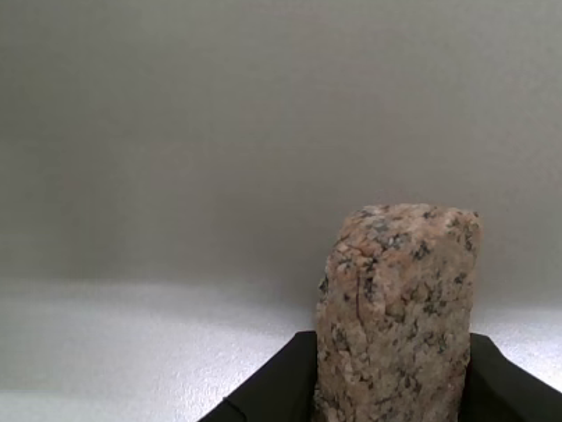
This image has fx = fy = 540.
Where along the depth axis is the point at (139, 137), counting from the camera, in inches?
4.4
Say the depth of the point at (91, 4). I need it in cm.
10.9
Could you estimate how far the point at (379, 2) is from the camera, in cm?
10.1
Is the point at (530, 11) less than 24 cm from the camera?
Yes.
